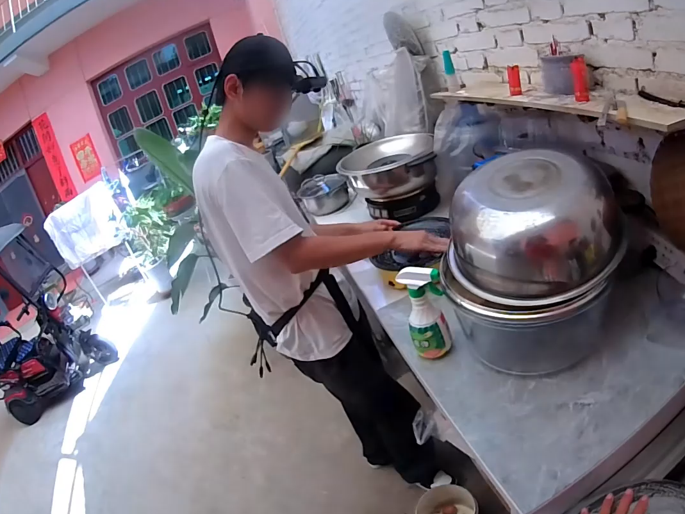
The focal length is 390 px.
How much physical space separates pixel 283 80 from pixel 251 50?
0.116 meters

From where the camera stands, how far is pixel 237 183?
81.5 cm

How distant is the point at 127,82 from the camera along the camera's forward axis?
6.448 metres

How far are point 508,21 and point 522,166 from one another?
0.607 metres

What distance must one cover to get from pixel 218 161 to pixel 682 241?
105.1 cm

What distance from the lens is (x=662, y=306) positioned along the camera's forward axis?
0.607 metres

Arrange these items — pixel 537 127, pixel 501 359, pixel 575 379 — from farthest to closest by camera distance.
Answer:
pixel 537 127 > pixel 501 359 > pixel 575 379

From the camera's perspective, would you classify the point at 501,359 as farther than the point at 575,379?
Yes

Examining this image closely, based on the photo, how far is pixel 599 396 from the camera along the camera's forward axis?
0.536 meters

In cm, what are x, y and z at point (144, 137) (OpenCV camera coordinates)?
(-98.5, -57.3, 168.6)

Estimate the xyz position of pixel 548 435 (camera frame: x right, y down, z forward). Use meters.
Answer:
(0.320, 0.289, 0.517)

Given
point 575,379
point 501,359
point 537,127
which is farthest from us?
point 537,127

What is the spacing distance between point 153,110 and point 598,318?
8.327 m

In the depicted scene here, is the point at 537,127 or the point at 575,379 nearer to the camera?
the point at 575,379

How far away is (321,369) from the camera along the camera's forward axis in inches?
43.41

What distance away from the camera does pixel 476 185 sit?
661 millimetres

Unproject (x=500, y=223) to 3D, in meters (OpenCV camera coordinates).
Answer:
(0.236, -0.051, 0.557)

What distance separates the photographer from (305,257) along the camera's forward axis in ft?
2.970

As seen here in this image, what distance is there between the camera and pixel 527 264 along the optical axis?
59.5 cm

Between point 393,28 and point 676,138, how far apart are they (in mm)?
1280

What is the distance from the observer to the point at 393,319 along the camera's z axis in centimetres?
90.4

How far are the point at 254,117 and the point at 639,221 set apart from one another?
0.959 m
